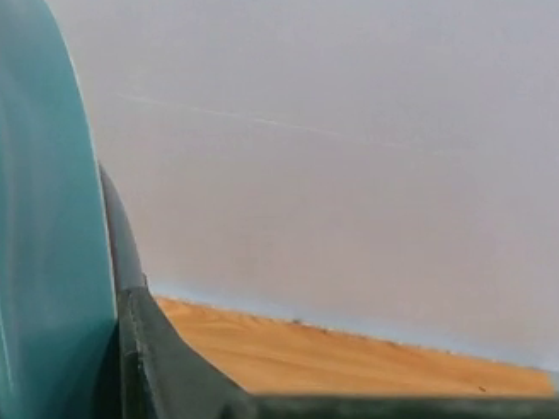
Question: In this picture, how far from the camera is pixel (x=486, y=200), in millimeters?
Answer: ~677 mm.

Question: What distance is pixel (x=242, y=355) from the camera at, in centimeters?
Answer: ~73.7 cm.

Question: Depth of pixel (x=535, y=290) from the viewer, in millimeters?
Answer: ~752 mm.

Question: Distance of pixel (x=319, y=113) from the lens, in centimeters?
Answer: ~61.4 cm.

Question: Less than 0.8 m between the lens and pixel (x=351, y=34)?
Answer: Yes.

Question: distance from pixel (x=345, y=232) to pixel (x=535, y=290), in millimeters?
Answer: ~188 mm.

